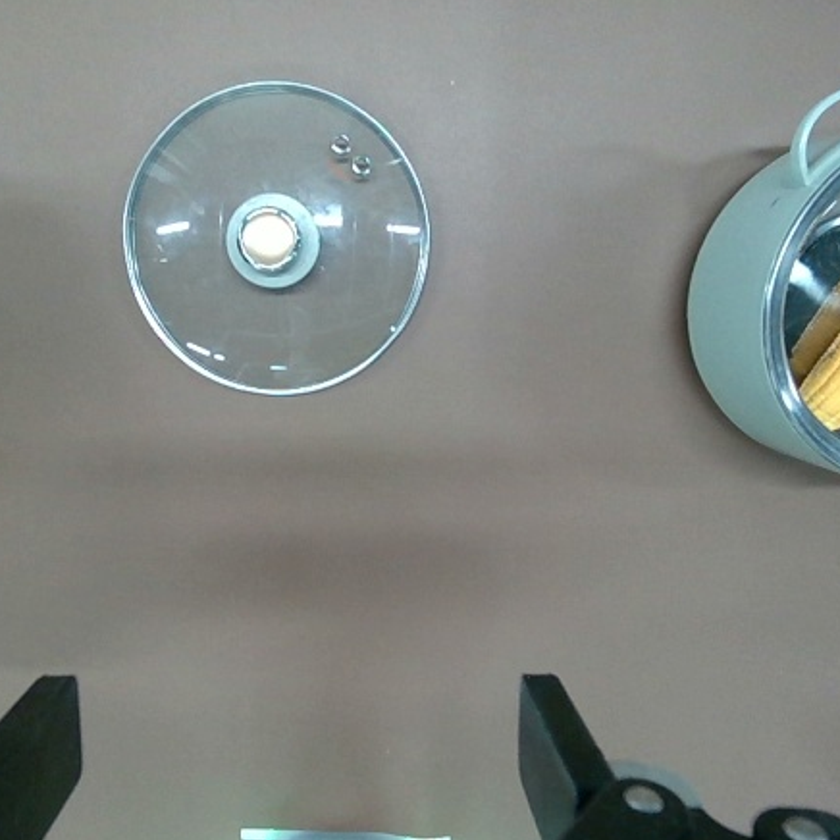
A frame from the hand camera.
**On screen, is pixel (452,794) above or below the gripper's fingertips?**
below

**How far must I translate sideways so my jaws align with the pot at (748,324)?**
right by 0.272 m

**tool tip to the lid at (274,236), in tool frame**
left by 0.043 m, up by 0.153 m and forward by 0.382 m

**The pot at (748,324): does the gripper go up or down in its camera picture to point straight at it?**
up

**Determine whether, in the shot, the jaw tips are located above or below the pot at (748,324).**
below

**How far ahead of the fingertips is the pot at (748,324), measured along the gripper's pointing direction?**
0.332 m

